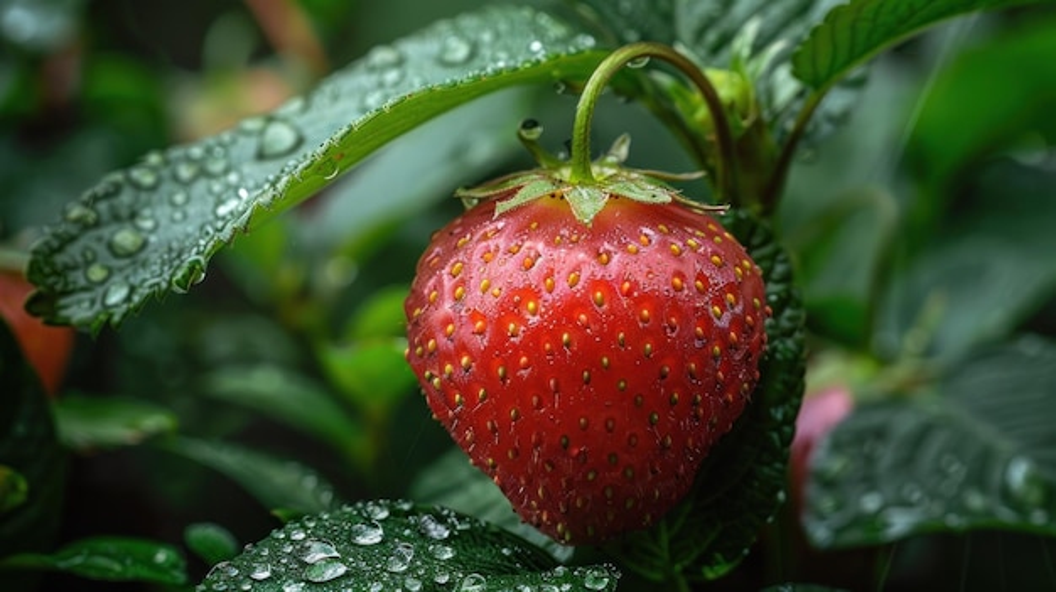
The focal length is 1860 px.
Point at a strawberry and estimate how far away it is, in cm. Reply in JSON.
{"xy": [587, 343], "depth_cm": 17.4}
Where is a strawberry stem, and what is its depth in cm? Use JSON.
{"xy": [689, 71], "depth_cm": 19.0}
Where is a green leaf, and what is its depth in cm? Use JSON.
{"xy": [743, 449], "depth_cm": 19.1}
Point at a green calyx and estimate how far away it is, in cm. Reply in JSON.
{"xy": [608, 167], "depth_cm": 19.0}
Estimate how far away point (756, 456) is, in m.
0.190
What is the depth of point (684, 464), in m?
0.182
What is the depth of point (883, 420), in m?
0.249
